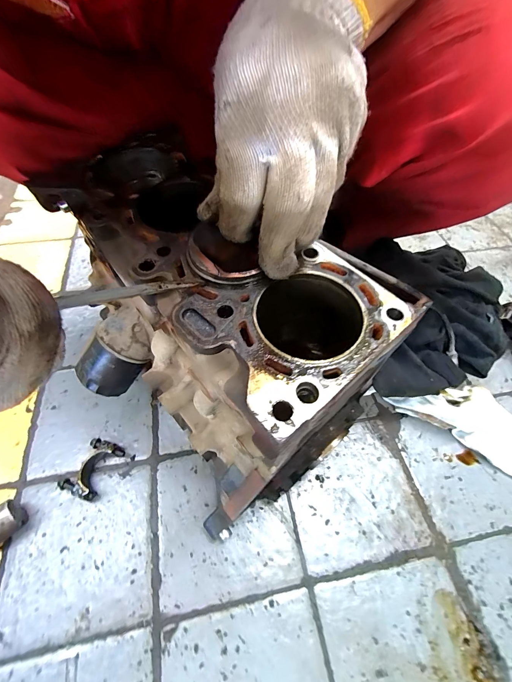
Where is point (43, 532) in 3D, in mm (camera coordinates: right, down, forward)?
(-232, 208, 332)

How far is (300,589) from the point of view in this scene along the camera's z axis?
1.039 ft

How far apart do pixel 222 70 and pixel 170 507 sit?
0.393 meters

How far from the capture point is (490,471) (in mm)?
393

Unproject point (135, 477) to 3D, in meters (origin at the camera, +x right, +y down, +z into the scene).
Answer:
(-0.146, 0.165, 0.368)

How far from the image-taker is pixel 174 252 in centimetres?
23.2

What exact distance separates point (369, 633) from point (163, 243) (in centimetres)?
41.0

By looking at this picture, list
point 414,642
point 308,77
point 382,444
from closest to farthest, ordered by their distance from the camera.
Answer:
point 308,77
point 414,642
point 382,444

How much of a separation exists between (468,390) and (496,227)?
51.0cm

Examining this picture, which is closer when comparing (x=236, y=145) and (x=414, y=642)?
(x=236, y=145)

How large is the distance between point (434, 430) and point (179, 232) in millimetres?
410

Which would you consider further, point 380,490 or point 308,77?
point 380,490

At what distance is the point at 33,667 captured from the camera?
27.3cm

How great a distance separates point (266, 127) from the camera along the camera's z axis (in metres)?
0.155

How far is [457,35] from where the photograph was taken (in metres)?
0.210

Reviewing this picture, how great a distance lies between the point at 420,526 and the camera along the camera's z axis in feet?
1.158

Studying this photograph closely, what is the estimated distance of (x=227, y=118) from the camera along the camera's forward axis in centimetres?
15.8

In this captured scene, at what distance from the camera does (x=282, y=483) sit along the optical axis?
32.4cm

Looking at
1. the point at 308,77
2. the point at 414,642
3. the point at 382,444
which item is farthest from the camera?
the point at 382,444

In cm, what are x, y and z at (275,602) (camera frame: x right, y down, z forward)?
(1.9, 26.4, 30.9)

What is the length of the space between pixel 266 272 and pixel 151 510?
1.010ft

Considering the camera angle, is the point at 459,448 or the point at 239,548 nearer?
the point at 239,548

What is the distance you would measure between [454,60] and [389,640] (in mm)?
489
